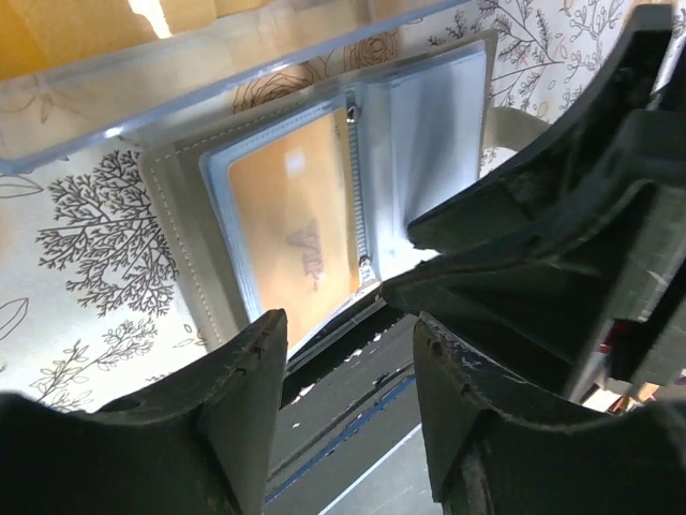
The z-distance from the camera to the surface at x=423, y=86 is 0.179 meters.
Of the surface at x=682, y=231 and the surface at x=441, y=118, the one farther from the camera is the surface at x=441, y=118.
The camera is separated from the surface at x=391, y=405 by 0.304 meters.
